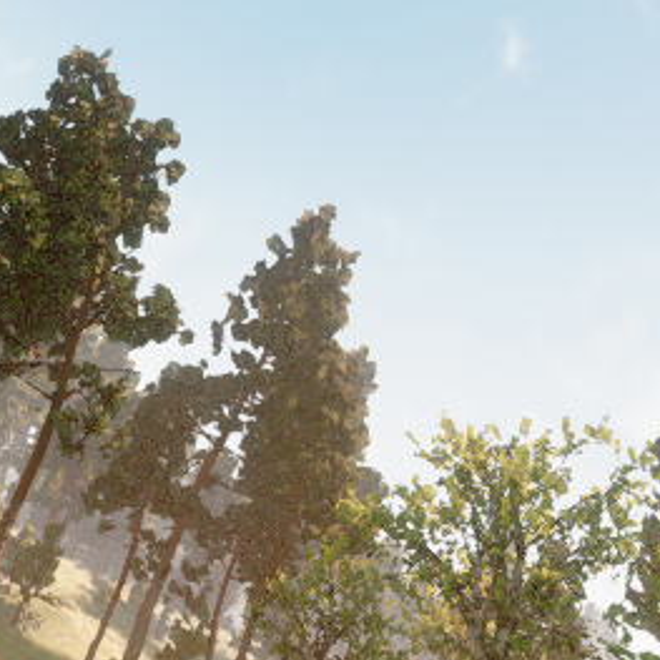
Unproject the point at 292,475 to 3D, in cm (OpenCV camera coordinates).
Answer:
(-344, 1027, 6041)

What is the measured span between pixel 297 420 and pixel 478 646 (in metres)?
20.2

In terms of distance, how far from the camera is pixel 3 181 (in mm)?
37053

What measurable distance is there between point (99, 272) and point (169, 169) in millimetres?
10699

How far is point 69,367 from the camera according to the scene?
4802cm

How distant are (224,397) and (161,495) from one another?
1036 cm

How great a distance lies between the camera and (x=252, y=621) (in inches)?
2106

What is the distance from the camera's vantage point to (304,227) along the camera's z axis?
7165 cm

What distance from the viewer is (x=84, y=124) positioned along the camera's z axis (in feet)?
152

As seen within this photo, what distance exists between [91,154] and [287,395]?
23.8 meters

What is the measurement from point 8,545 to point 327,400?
34.5 meters

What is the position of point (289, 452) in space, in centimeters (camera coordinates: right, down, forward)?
(-357, 854, 5961)

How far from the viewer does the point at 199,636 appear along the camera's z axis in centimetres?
6618

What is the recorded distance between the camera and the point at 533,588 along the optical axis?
149 ft

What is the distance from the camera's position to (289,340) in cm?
6366

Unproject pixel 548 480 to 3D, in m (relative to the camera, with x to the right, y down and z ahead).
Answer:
(10.61, 7.44, 45.54)

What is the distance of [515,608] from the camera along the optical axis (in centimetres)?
4542
